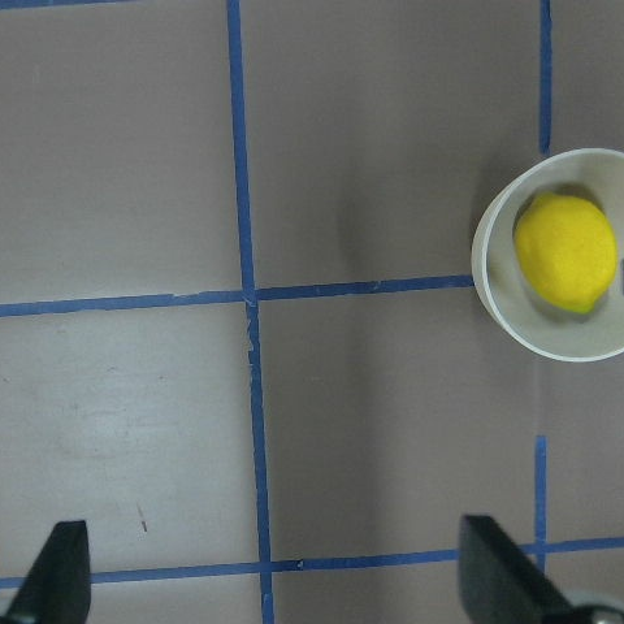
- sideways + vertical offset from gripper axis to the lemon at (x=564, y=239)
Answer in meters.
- 0.235 m right / 0.080 m up
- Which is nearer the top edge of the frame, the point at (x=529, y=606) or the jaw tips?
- the jaw tips
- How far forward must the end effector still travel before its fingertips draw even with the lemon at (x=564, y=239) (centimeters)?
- 29.3 cm
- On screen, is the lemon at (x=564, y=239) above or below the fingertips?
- above
